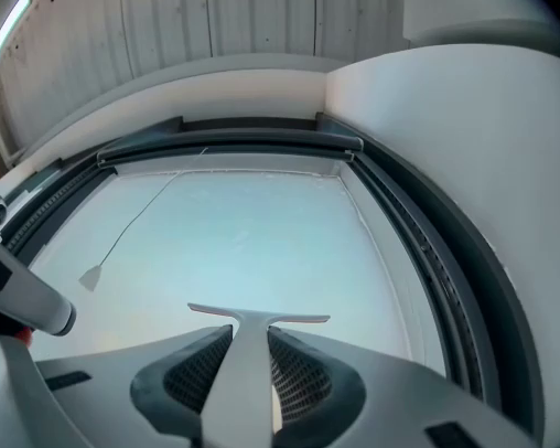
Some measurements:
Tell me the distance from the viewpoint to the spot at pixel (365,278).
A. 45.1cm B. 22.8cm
B. 22.8cm
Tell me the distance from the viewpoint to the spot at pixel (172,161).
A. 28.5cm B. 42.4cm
B. 42.4cm
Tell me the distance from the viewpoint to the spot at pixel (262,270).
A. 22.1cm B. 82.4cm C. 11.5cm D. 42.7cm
A. 22.1cm
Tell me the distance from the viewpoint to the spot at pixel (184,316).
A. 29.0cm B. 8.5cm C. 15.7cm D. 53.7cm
C. 15.7cm
